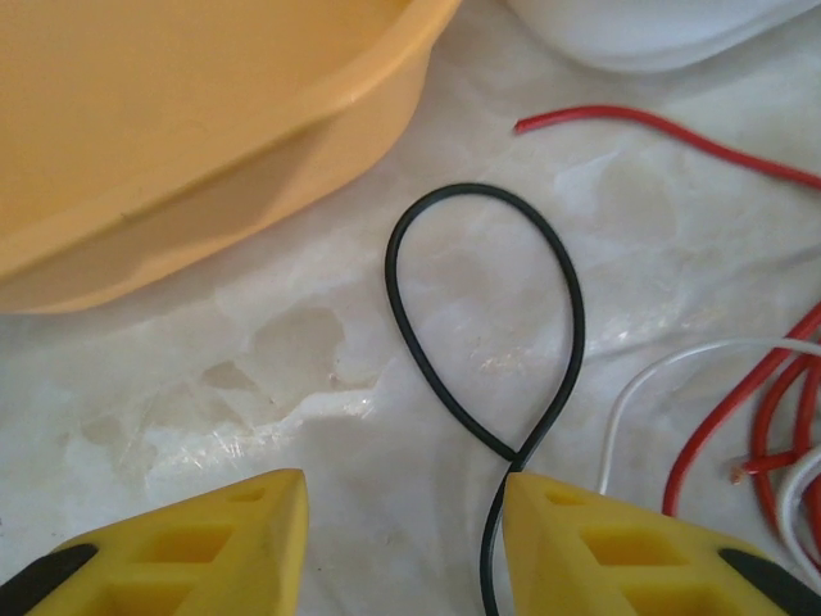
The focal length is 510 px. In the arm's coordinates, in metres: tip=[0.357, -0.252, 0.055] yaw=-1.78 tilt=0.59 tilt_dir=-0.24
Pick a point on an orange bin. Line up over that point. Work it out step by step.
Orange bin: at (169, 127)
Spot straight below the gripper: (402, 461)
Offset right in the image ≈ -0.066 m
Offset up in the image ≈ 0.091 m
Image right, in the arm's axes = (cos(yaw), sin(yaw)) = (cos(-1.78), sin(-1.78)) = (-0.208, -0.978)
Image up, in the arm's axes = (-sin(yaw), cos(yaw)) = (0.978, -0.208)
Move = offset right × image right + offset up × image up = -0.066 × (-0.208, -0.978) + 0.091 × (0.978, -0.208) = (0.103, 0.046) m
New position = tip + move = (0.357, -0.252) + (0.103, 0.046) = (0.460, -0.206) m
Distance to move = √(0.103² + 0.046²) = 0.113 m
Already lined up (within 0.02 m)? 0.113 ≥ 0.02, so no
